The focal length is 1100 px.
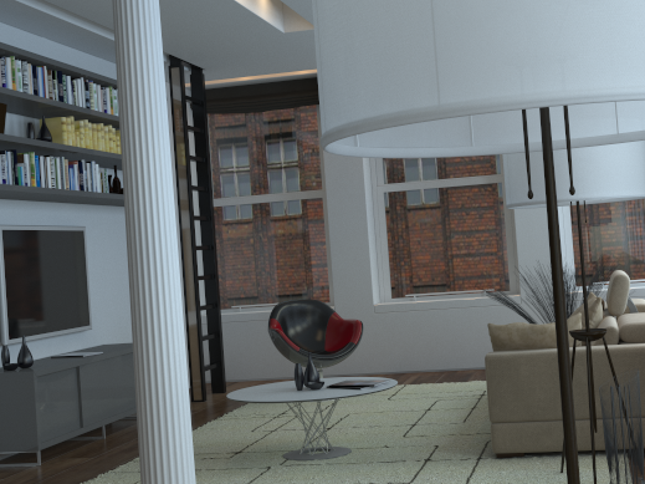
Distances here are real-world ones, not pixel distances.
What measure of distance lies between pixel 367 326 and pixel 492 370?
4.80 metres

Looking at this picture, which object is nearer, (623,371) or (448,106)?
(448,106)

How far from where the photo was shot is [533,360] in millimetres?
5951

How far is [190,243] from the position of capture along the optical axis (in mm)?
9705

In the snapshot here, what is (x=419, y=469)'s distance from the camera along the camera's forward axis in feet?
19.3

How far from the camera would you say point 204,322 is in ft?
36.7

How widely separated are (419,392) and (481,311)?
1750 millimetres

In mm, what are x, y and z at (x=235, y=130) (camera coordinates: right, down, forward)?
(-902, -1164, 11476)

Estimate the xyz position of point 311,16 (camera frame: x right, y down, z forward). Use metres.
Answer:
(-0.08, -1.70, 8.30)

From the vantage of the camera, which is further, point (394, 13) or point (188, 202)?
point (188, 202)

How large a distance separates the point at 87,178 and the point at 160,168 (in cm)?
461

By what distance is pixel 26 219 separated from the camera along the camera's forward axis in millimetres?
7972

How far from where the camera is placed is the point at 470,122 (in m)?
2.03

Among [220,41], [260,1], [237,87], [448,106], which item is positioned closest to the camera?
[448,106]

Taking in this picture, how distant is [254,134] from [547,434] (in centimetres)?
620

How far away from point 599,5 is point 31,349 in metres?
7.08

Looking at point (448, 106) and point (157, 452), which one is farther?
point (157, 452)

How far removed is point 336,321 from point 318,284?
1.77 meters

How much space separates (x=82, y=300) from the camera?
8.60m

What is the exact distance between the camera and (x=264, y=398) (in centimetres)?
629

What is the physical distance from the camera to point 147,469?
3.73m

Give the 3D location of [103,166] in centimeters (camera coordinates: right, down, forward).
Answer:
(-180, -62, 912)

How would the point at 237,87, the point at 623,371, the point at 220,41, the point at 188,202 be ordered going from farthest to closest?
the point at 237,87 > the point at 188,202 > the point at 220,41 > the point at 623,371
